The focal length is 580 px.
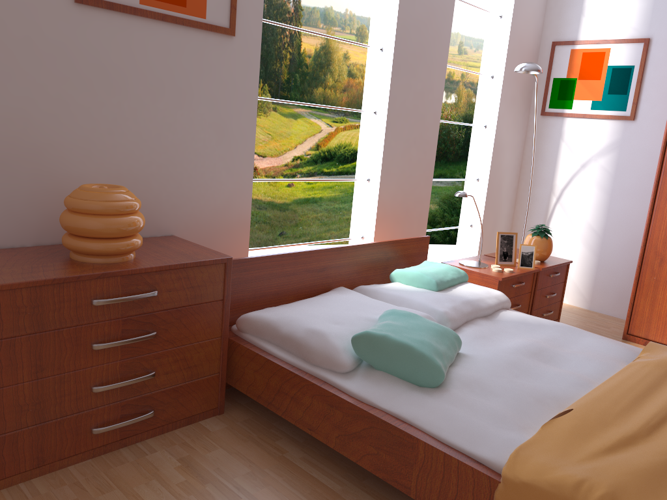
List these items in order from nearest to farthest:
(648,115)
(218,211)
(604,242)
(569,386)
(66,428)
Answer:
1. (66,428)
2. (569,386)
3. (218,211)
4. (648,115)
5. (604,242)

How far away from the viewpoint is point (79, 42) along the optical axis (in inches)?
77.0

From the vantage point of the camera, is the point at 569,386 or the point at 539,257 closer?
the point at 569,386

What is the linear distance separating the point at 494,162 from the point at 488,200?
10.6 inches

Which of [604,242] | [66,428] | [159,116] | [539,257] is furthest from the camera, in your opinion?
[604,242]

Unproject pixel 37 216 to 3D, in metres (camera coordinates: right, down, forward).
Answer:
(-1.01, -0.11, 1.98)

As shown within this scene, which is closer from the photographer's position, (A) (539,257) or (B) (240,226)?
(B) (240,226)

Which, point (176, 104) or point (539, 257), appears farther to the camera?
point (539, 257)

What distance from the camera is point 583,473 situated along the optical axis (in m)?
1.40

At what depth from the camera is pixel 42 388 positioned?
1.70m

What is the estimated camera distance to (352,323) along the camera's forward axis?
2.22 m

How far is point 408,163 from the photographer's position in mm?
3391

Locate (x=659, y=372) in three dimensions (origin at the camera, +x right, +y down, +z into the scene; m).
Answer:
(1.19, 0.45, 2.10)

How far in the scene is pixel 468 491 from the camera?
59.9 inches

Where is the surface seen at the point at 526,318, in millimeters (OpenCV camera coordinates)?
(900, 317, 2693)

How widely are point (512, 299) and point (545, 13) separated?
2277 mm

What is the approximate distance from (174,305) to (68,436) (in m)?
0.51

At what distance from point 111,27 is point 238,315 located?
1.17 metres

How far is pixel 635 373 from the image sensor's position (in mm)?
2080

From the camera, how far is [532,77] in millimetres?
4227

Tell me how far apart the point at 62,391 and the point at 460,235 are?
3.13m

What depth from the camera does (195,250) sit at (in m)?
2.14

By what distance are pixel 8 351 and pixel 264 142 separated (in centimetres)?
373
